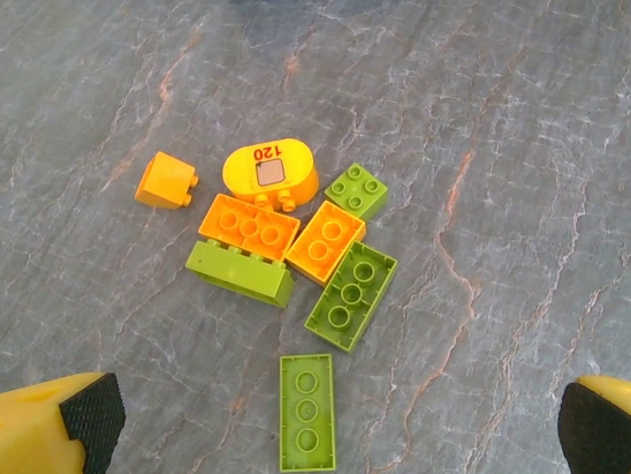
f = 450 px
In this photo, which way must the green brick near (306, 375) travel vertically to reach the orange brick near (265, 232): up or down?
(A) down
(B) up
(B)
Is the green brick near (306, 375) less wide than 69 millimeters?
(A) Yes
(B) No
(A)
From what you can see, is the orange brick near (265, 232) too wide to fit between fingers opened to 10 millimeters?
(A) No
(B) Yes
(B)
